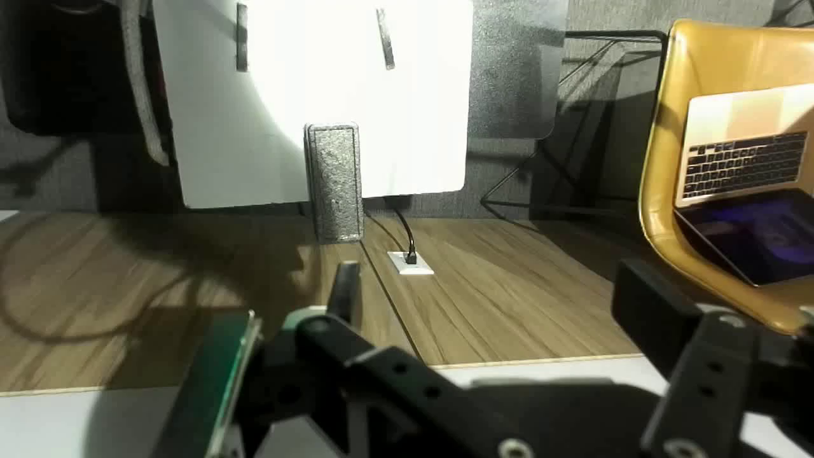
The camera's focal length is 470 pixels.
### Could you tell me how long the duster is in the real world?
around 0.122 m

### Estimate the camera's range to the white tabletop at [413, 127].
around 0.490 m

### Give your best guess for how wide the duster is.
around 0.052 m

